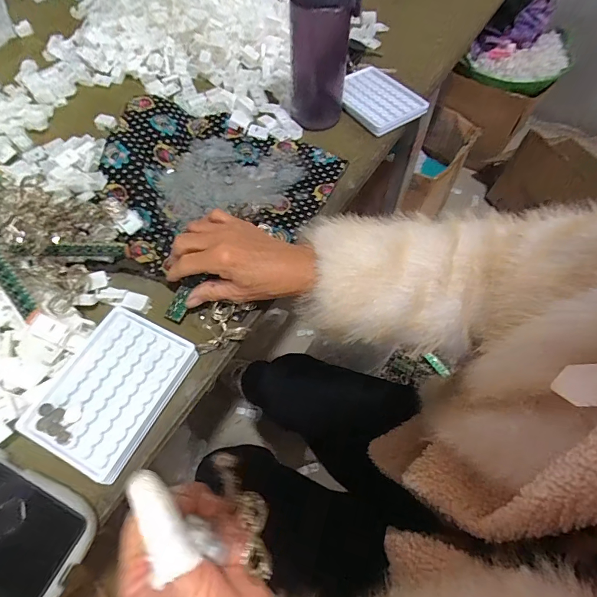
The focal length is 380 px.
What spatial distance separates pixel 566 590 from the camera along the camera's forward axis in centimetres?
17.6

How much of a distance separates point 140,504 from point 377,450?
0.944 ft

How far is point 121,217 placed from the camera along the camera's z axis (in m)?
0.427

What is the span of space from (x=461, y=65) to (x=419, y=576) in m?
1.330

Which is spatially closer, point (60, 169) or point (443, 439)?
point (443, 439)

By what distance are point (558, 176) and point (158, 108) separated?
51.51 inches

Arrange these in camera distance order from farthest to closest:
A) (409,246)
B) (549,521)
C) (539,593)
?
(409,246) → (549,521) → (539,593)

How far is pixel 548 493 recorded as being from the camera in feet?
0.678

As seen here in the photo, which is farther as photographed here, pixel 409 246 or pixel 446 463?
pixel 409 246

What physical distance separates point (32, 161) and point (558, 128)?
1.862 meters

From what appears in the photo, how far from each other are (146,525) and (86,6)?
88.6 cm

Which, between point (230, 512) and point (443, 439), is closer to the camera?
point (230, 512)

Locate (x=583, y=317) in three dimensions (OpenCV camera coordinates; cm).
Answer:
(17.0, 1.1, 22.8)

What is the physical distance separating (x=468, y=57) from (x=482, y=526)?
1314 mm

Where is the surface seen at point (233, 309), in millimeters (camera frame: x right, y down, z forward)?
(-65, 11, 386)

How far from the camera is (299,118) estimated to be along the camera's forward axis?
20.96 inches

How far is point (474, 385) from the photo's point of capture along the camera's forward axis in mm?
327

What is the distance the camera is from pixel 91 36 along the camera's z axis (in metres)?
0.632

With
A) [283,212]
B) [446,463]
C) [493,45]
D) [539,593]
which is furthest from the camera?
[493,45]

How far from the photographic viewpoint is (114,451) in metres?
0.314

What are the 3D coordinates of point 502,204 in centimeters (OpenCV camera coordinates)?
(72.1, -33.0, 134.9)

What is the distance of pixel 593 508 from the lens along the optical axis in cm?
19.3

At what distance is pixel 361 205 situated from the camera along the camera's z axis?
1.059 metres
